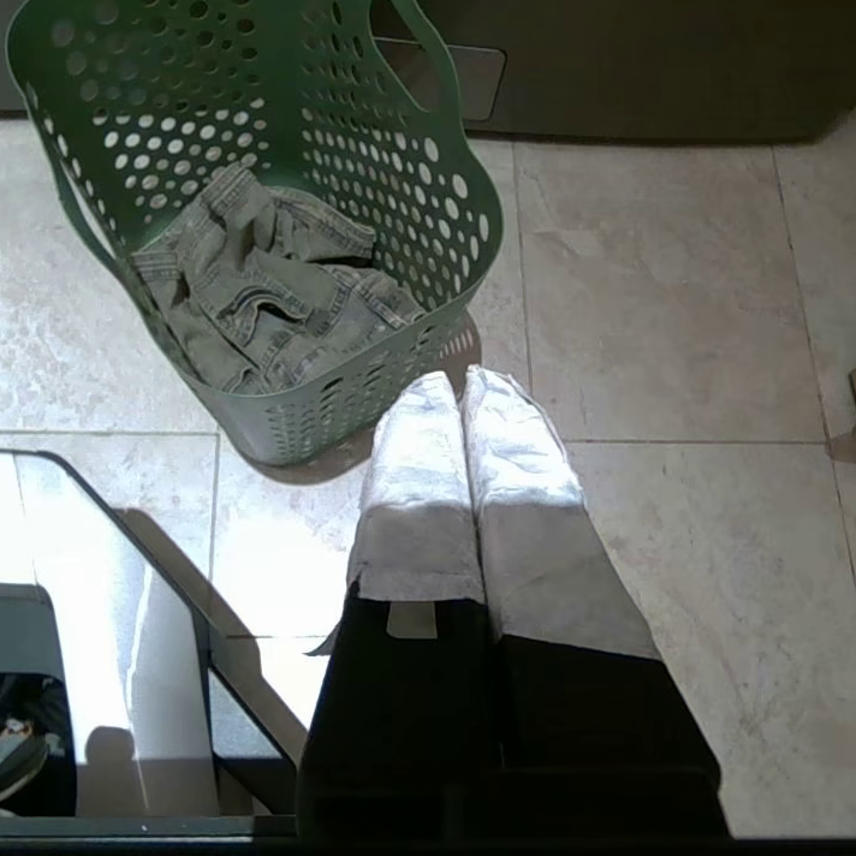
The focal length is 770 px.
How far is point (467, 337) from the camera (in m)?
0.854
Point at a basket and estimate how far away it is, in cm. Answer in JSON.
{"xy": [180, 82], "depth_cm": 71.7}
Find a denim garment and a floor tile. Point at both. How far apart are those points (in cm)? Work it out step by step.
Denim garment: pixel (277, 304), depth ≈ 76.7 cm
Floor tile: pixel (661, 289), depth ≈ 88.3 cm
Offset in the image plane ≈ 42.6 cm
Depth offset = 88.3 − 76.7 = 11.6 cm
Distance = √(offset in the image plane² + depth offset²) = √(42.6² + 11.6²) = 44.2 cm
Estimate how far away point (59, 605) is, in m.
0.508
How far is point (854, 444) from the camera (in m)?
0.774
